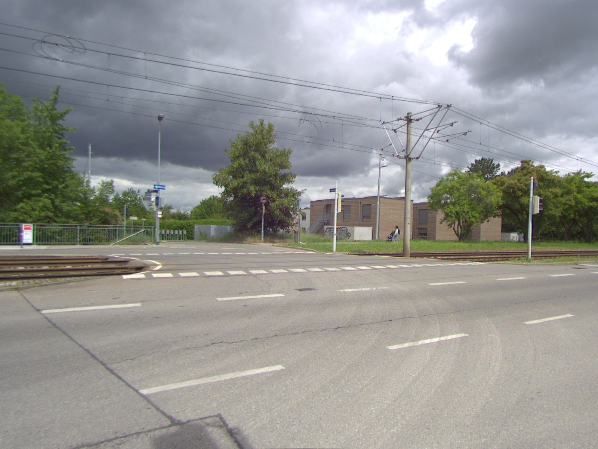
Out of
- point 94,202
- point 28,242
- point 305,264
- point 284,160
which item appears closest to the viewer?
point 305,264

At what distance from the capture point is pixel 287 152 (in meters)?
31.1

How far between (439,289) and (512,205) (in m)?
36.1

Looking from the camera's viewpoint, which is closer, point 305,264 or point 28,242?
point 305,264

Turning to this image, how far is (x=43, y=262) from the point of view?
12.7 meters

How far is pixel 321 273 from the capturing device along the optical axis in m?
10.9

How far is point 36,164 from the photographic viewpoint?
25254 mm

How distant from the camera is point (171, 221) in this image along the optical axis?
4625cm

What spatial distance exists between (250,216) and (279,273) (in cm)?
1936

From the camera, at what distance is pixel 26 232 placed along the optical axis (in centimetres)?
2105

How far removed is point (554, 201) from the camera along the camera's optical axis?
37.5 m

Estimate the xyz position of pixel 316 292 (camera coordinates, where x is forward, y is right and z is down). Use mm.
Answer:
(8374, 406, 1481)

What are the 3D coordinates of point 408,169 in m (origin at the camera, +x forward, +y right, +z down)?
(19.55, 5.84, -2.83)

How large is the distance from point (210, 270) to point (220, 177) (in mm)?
19464

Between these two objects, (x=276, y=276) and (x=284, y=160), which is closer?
(x=276, y=276)

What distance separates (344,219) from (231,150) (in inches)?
1098

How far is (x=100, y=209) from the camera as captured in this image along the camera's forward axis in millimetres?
25733

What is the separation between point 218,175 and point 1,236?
46.7 feet

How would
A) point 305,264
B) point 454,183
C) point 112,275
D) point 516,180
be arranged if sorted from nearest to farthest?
point 112,275 → point 305,264 → point 454,183 → point 516,180

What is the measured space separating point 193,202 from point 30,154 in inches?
1859

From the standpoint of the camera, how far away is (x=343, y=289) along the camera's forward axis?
869 centimetres

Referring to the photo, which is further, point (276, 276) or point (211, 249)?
point (211, 249)

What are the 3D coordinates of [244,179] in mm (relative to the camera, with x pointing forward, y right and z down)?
(28902, -4260, -3413)
